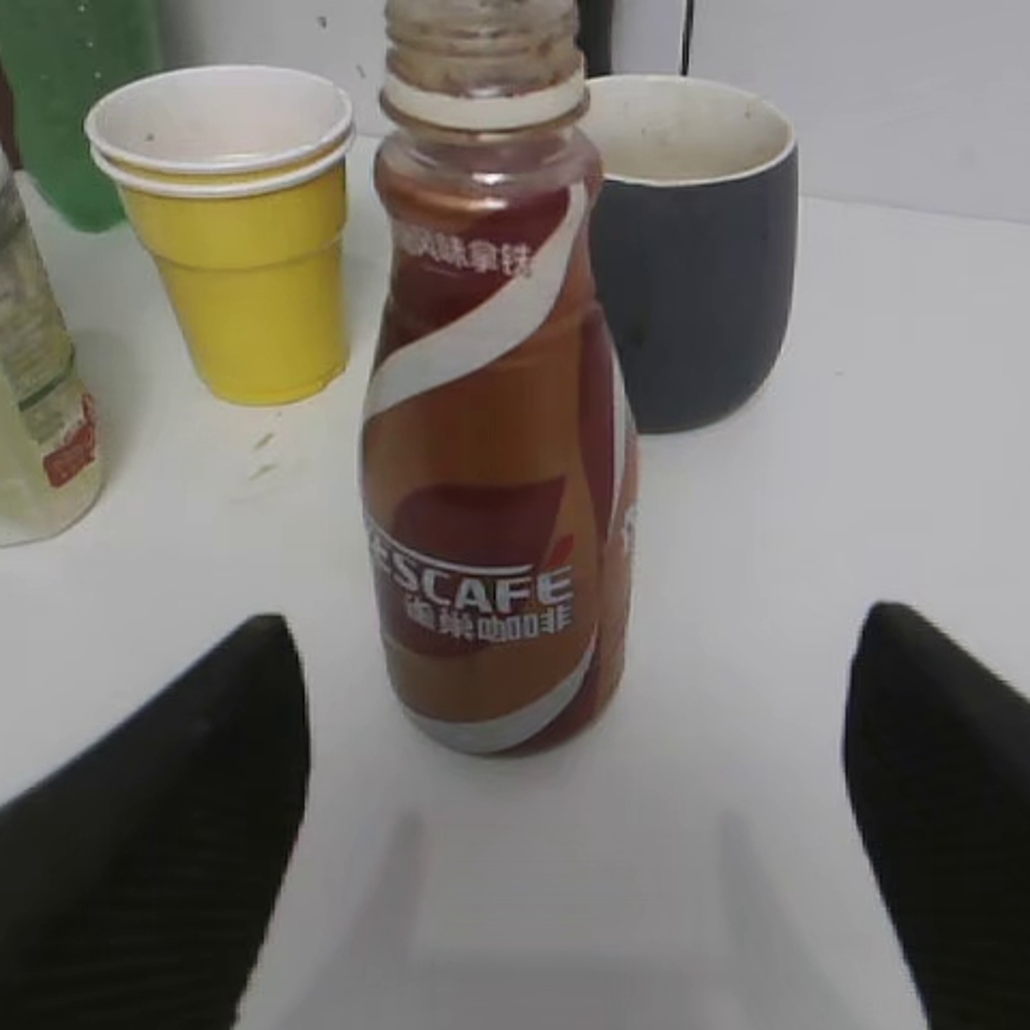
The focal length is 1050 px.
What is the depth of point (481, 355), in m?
0.168
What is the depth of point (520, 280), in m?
0.163
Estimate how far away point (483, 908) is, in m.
0.211
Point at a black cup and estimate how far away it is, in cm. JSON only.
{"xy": [692, 226], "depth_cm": 27.2}
